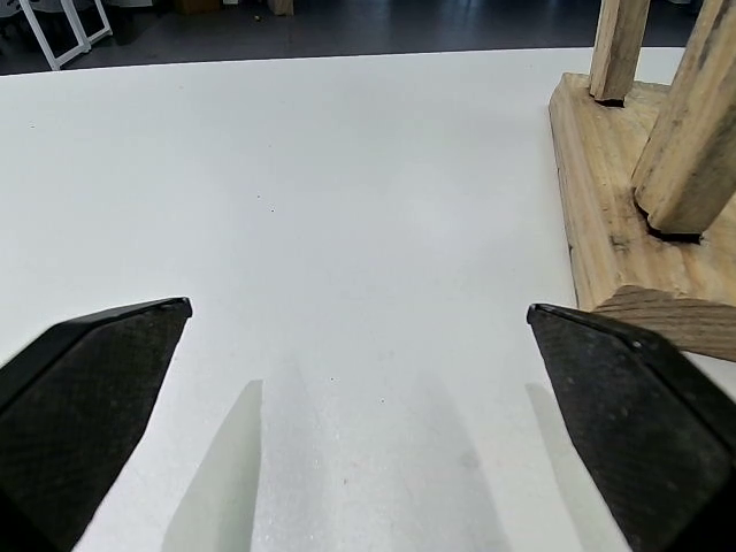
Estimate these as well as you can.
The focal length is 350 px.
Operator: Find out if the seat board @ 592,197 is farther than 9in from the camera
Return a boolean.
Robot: false
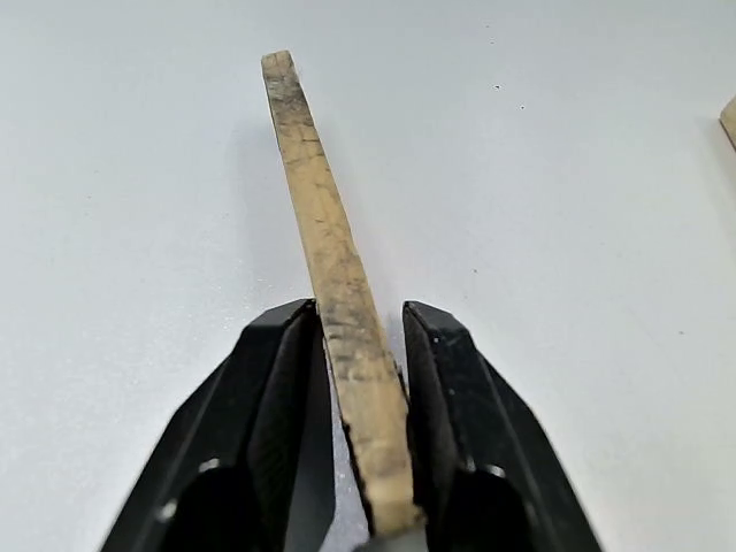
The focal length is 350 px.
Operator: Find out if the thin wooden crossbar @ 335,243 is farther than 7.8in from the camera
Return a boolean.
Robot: false
